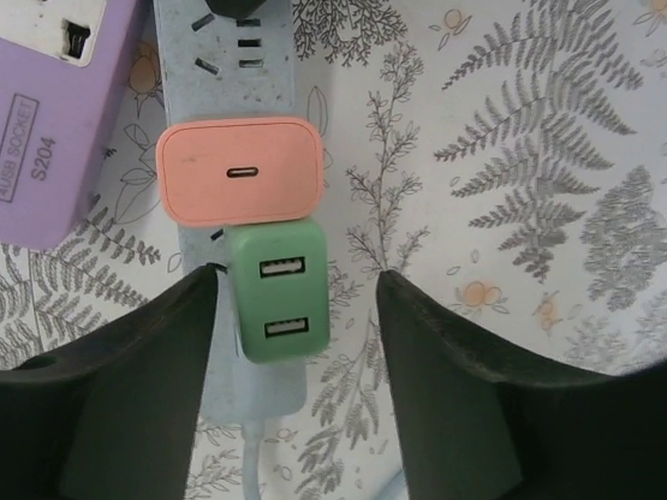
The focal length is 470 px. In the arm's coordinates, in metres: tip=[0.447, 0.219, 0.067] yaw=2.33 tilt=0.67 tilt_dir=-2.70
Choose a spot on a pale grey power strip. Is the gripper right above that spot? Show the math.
Pale grey power strip: pixel (198, 53)
Spot straight below the gripper: (294, 278)
Offset right in the picture ~ -0.027 m
Offset up in the picture ~ 0.069 m
Picture right, in the arm's axes = (cos(yaw), sin(yaw)) = (cos(2.33), sin(2.33)) = (-0.688, 0.725)
Picture up, in the arm's axes = (-sin(yaw), cos(yaw)) = (-0.725, -0.688)
Move = offset right * picture right + offset up * picture up = -0.027 * (-0.688, 0.725) + 0.069 * (-0.725, -0.688) = (-0.031, -0.067) m
New position = tip + move = (0.447, 0.219) + (-0.031, -0.067) = (0.416, 0.152) m
Distance to move = sqrt((-0.031)**2 + (-0.067)**2) = 0.074 m
Lined up (within 0.02 m)? 0.074 >= 0.02, so no
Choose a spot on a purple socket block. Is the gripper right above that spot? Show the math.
Purple socket block: pixel (16, 88)
Spot straight below the gripper: (294, 278)
Offset right in the picture ~ -0.081 m
Offset up in the picture ~ 0.059 m
Picture right, in the arm's axes = (cos(yaw), sin(yaw)) = (cos(2.33), sin(2.33)) = (-0.688, 0.725)
Picture up, in the arm's axes = (-sin(yaw), cos(yaw)) = (-0.725, -0.688)
Move = offset right * picture right + offset up * picture up = -0.081 * (-0.688, 0.725) + 0.059 * (-0.725, -0.688) = (0.013, -0.099) m
New position = tip + move = (0.447, 0.219) + (0.013, -0.099) = (0.460, 0.120) m
Distance to move = sqrt(0.013**2 + (-0.099)**2) = 0.100 m
Lined up (within 0.02 m)? 0.100 >= 0.02, so no
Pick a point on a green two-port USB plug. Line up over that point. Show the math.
Green two-port USB plug: pixel (279, 290)
Spot straight below the gripper: (294, 278)
Offset right in the picture ~ -0.009 m
Offset up in the picture ~ 0.005 m, after correcting for the viewing angle (in raw pixels, the point is below the landing spot)
Picture right, in the arm's axes = (cos(yaw), sin(yaw)) = (cos(2.33), sin(2.33)) = (-0.688, 0.725)
Picture up, in the arm's axes = (-sin(yaw), cos(yaw)) = (-0.725, -0.688)
Move = offset right * picture right + offset up * picture up = -0.009 * (-0.688, 0.725) + 0.005 * (-0.725, -0.688) = (0.003, -0.010) m
New position = tip + move = (0.447, 0.219) + (0.003, -0.010) = (0.450, 0.209) m
Distance to move = sqrt(0.003**2 + (-0.010)**2) = 0.010 m
Lined up before moving (within 0.02 m)? 0.010 < 0.02, so yes
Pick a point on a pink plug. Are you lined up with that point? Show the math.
Pink plug: pixel (240, 168)
Spot straight below the gripper: (294, 278)
Offset right in the picture ~ -0.018 m
Offset up in the picture ~ 0.038 m
Picture right, in the arm's axes = (cos(yaw), sin(yaw)) = (cos(2.33), sin(2.33)) = (-0.688, 0.725)
Picture up, in the arm's axes = (-sin(yaw), cos(yaw)) = (-0.725, -0.688)
Move = offset right * picture right + offset up * picture up = -0.018 * (-0.688, 0.725) + 0.038 * (-0.725, -0.688) = (-0.015, -0.039) m
New position = tip + move = (0.447, 0.219) + (-0.015, -0.039) = (0.432, 0.180) m
Distance to move = sqrt((-0.015)**2 + (-0.039)**2) = 0.042 m
Lined up (within 0.02 m)? 0.042 >= 0.02, so no
